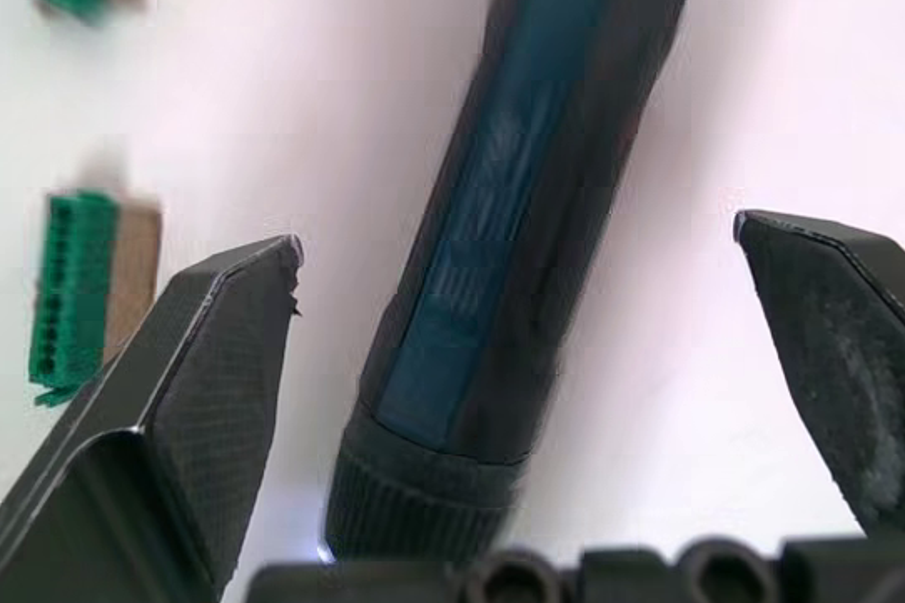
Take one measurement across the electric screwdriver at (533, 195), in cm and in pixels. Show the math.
Real size ~ 3.1 cm
Opposite edges: (442, 164), (604, 219)
Size in the image = sqrt((604 - 442)**2 + (219 - 164)**2) = 171 px
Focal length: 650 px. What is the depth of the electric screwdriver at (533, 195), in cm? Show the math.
Distance from the camera = focal length * real size / size in the image = 650 * 3.1 / 171 = 11.8 cm
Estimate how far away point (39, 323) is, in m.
0.139
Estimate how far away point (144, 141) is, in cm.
15.0
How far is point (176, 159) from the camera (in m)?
0.150
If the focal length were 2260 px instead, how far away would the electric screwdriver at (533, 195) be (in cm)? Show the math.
Distance from the camera = focal length * real size / size in the image = 2260 * 3.1 / 171 = 41.0 cm
